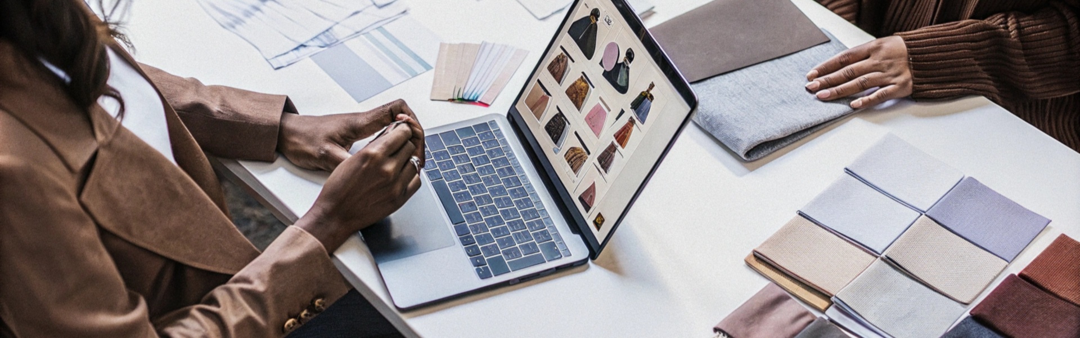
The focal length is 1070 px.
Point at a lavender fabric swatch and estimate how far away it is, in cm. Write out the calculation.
Location: (987, 219)
Opposite edges: (939, 201), (1034, 236)
Size in the image = √((1034 - 939)² + (236 - 201)²) = 101 px
Physical size ≈ 14.4 cm
Distance = focal length × physical size / size in the image = 1070 × 14.4 / 101 = 152.6 cm
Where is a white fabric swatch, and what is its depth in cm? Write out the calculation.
Location: (905, 172)
Opposite edges: (856, 158), (952, 187)
Size in the image = √((952 - 856)² + (187 - 158)²) = 100 px
Physical size ≈ 14.9 cm
Distance = focal length × physical size / size in the image = 1070 × 14.9 / 100 = 159.4 cm
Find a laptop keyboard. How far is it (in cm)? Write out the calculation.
Location: (490, 200)
Opposite edges: (446, 132), (532, 266)
Size in the image = √((532 - 446)² + (266 - 132)²) = 159 px
Physical size ≈ 22.5 cm
Distance = focal length × physical size / size in the image = 1070 × 22.5 / 159 = 151.4 cm
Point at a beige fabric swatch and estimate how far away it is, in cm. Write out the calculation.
Location: (814, 254)
Opposite edges: (765, 240), (862, 270)
Size in the image = √((862 - 765)² + (270 - 240)²) = 102 px
Physical size ≈ 14.0 cm
Distance = focal length × physical size / size in the image = 1070 × 14.0 / 102 = 146.9 cm
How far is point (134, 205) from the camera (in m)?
1.32
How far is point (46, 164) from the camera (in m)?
1.20
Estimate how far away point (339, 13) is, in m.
1.88
